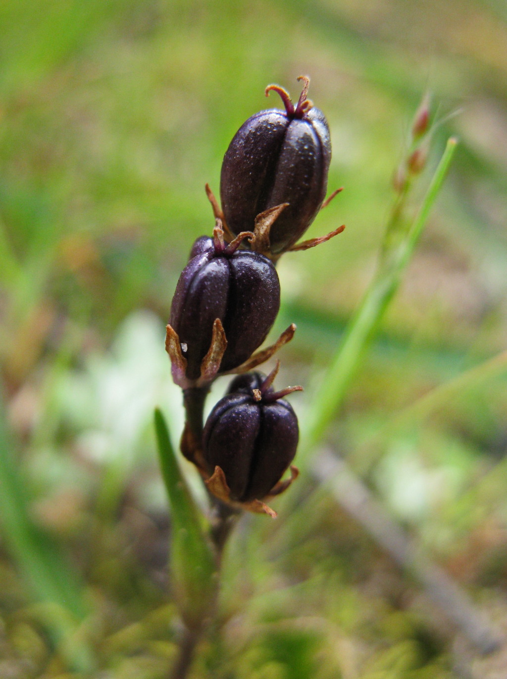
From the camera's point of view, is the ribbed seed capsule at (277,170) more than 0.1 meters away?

No.

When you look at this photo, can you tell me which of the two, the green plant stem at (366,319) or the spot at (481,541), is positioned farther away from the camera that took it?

The spot at (481,541).

